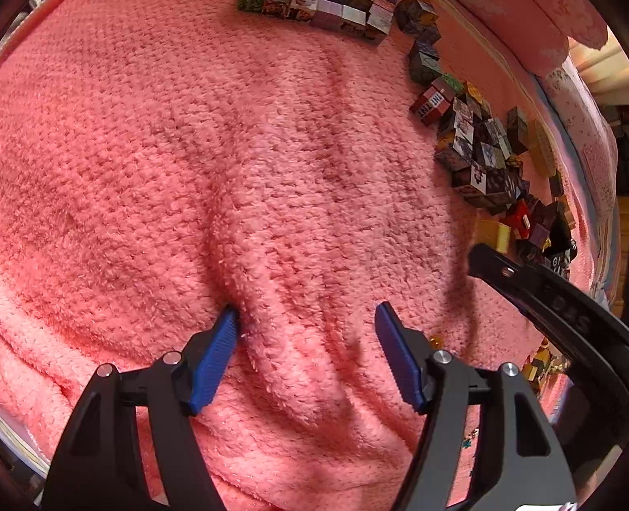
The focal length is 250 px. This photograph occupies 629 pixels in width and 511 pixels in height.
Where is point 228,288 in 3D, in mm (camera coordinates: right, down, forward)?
(-40, 15, 111)

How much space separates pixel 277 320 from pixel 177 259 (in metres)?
0.057

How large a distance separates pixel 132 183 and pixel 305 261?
99mm

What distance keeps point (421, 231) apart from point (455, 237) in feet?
0.115

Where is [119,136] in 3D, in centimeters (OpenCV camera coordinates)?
(-10.6, -6.5, 9.3)

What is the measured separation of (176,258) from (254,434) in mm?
110

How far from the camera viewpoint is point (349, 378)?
0.131 m

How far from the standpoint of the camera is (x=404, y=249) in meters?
0.149

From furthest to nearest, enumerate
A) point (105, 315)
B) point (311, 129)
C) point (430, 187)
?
point (430, 187)
point (311, 129)
point (105, 315)

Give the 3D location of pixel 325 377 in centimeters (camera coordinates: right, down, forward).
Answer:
(0.6, 6.8, 12.7)

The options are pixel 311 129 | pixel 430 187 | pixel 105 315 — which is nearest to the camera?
pixel 105 315

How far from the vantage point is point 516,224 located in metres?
0.174

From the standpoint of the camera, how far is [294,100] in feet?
0.406

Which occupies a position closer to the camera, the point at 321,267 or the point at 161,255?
the point at 161,255

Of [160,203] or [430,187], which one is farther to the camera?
[430,187]

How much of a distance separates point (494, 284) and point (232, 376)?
0.159 meters

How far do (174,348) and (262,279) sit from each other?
59 mm

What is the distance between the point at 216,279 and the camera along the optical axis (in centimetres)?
11.2

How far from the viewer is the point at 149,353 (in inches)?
3.97

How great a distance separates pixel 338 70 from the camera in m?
0.133

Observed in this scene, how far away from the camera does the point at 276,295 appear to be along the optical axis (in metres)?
0.120

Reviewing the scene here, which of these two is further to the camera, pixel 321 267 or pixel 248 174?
pixel 321 267

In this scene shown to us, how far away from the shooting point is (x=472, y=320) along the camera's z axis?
168 millimetres
